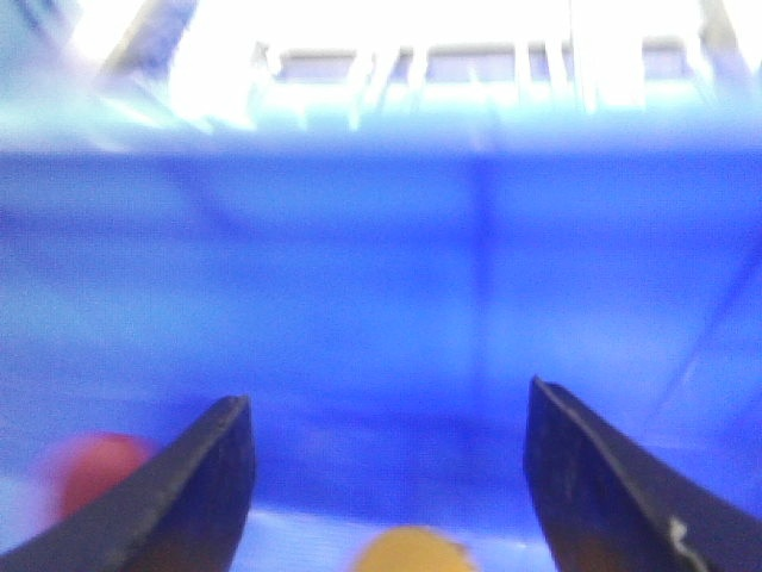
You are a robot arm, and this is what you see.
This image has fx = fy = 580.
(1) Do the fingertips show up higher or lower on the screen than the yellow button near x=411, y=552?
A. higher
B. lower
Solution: A
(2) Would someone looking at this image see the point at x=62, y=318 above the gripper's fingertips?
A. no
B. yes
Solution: B
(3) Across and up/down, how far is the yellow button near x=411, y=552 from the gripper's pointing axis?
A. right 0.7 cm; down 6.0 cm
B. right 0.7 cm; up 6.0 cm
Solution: A
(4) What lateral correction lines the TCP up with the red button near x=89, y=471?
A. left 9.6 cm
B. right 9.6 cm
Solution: A
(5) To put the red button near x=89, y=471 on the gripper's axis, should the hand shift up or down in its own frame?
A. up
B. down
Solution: B
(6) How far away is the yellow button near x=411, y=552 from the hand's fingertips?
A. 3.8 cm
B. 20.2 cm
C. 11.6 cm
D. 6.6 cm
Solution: D
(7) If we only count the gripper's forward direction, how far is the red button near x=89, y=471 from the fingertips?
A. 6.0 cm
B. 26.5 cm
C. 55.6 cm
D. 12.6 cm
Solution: A
